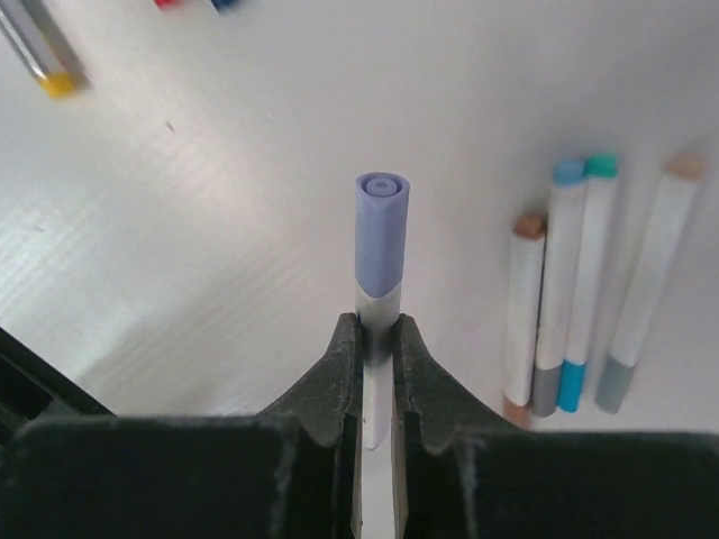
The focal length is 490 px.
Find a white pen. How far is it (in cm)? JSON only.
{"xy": [565, 213], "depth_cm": 18.5}
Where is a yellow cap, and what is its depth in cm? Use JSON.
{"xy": [58, 84], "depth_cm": 16.9}
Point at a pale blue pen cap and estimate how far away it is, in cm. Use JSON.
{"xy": [380, 185], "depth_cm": 11.1}
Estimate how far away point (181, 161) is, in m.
0.19
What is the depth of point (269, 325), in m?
0.22
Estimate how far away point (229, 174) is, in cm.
19.0
